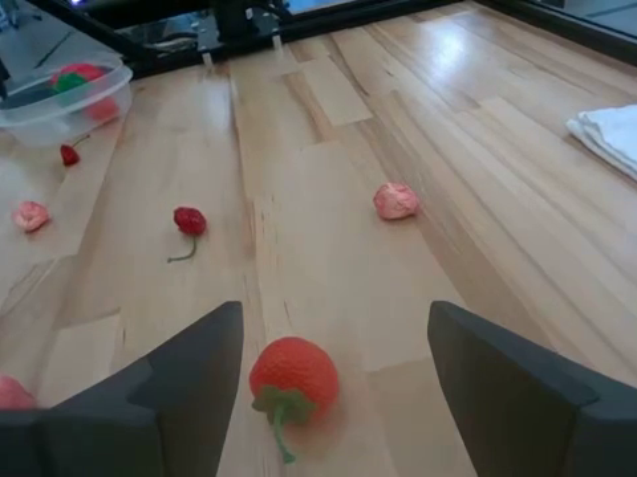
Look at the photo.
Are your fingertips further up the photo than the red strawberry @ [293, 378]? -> Yes
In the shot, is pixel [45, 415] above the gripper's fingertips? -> No
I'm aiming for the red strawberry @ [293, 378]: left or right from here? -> Left
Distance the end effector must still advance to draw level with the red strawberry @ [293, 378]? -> 5.8 centimeters
